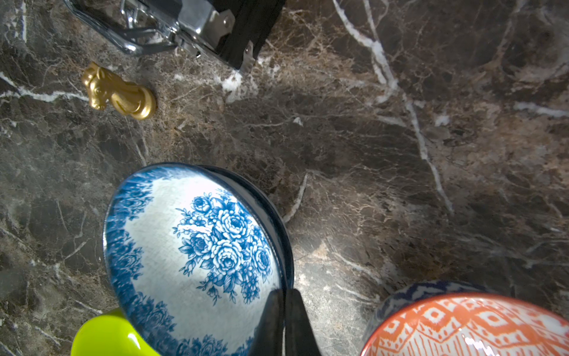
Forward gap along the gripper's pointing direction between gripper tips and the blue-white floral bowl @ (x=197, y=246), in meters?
0.053 m

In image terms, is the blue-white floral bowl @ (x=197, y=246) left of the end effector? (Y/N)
Y

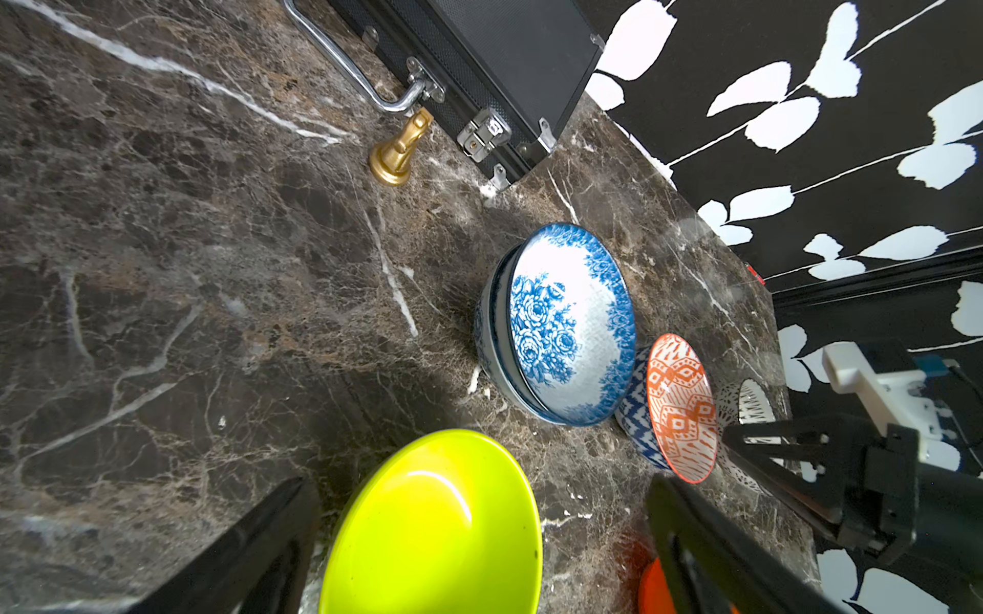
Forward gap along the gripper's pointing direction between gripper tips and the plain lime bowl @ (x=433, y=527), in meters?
0.057 m

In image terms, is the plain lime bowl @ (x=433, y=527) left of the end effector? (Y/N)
Y

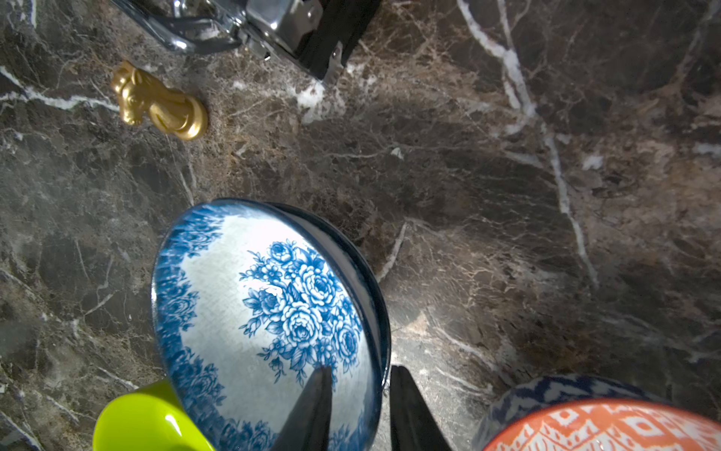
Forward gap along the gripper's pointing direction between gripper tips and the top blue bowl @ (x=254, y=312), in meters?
0.051 m

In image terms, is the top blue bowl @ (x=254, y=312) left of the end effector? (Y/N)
Y

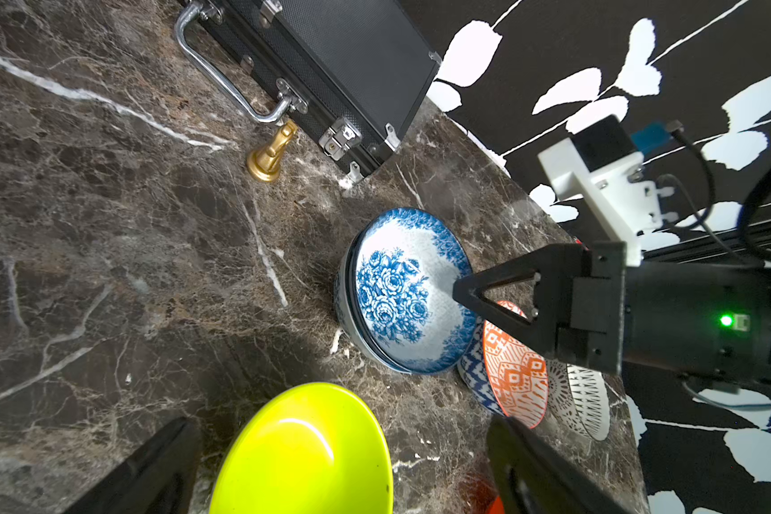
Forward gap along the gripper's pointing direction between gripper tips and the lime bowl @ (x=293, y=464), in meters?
0.060 m

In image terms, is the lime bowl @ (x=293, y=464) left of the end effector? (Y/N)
Y

